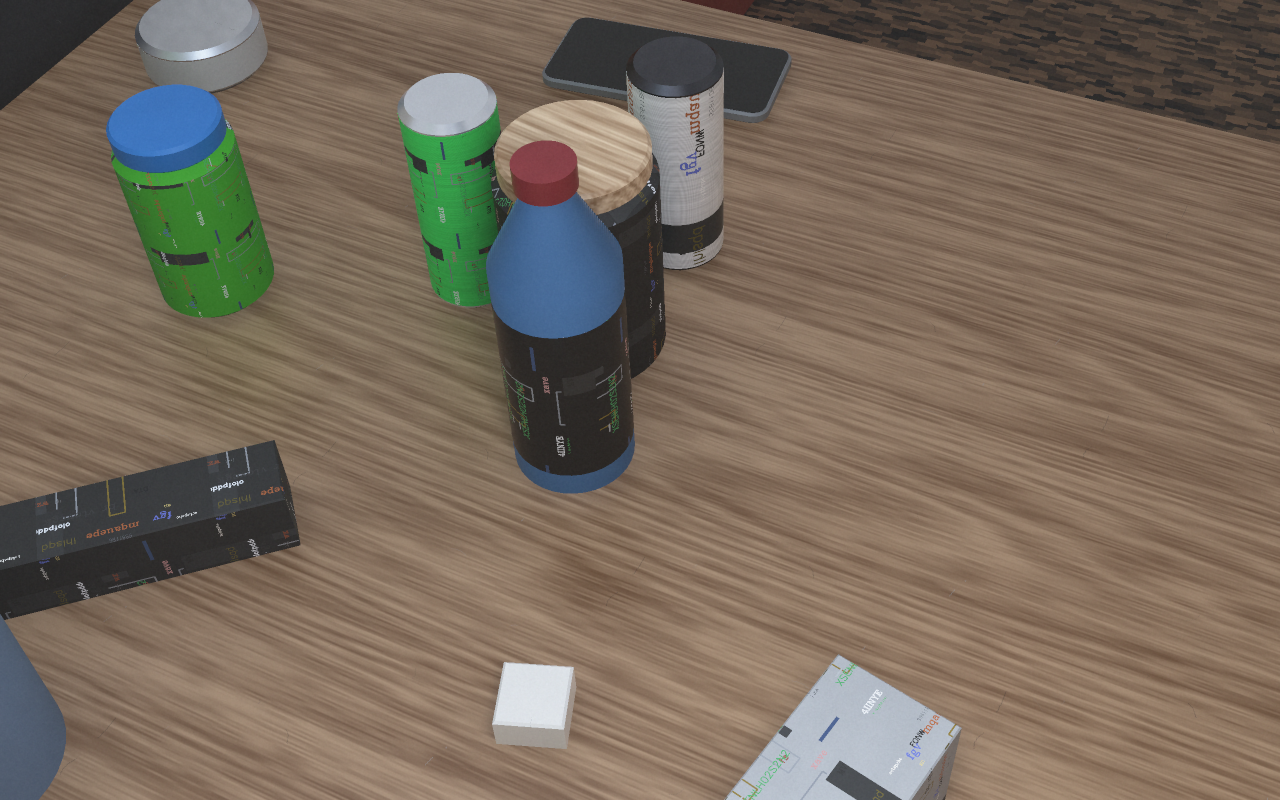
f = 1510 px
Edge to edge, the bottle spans 6.3 cm.
